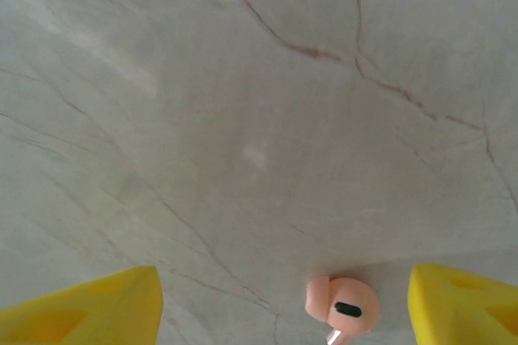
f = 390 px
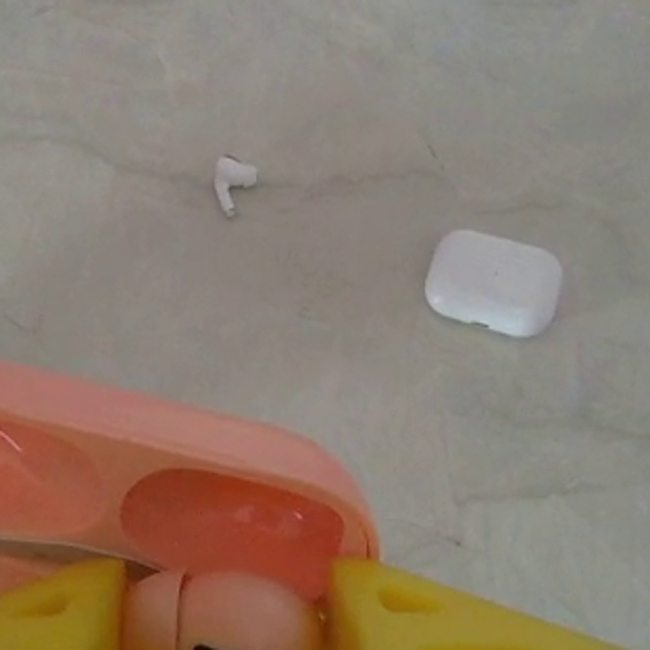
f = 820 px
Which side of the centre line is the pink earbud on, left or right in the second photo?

left

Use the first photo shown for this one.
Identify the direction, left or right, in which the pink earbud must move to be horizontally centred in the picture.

left

